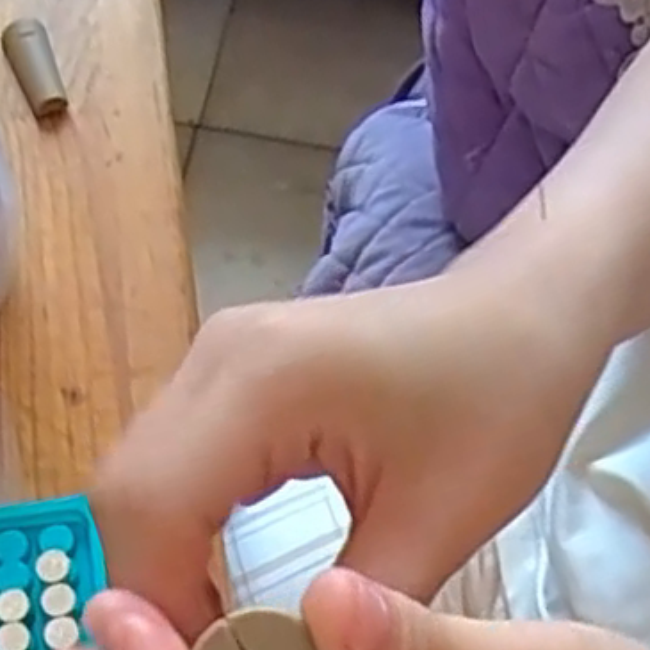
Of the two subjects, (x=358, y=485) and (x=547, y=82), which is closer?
(x=358, y=485)

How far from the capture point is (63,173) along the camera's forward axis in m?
0.49

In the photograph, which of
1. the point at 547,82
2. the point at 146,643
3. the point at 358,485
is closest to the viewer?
the point at 146,643

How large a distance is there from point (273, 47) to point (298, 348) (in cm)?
109.4

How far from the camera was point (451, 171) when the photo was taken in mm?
558

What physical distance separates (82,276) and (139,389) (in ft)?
0.18

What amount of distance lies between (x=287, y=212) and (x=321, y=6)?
0.27m

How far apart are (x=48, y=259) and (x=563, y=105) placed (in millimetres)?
218

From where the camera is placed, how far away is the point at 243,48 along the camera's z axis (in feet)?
4.13

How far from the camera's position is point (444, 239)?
24.53 inches

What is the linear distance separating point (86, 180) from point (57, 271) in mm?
48

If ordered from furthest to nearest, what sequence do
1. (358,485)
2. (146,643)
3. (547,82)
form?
(547,82) → (358,485) → (146,643)

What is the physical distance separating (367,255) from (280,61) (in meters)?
0.67

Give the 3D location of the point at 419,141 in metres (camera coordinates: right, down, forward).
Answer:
(0.053, -0.105, 0.678)

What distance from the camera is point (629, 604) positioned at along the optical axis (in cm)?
36.7

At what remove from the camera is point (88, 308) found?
1.489ft

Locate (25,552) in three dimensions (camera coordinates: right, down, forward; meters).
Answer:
(-0.102, 0.078, 0.381)

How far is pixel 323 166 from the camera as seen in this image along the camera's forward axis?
119.9cm

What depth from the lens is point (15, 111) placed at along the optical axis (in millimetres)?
509

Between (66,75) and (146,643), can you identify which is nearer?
(146,643)

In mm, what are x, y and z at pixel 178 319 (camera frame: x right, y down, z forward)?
(-59, -2, 457)

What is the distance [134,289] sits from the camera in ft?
1.52
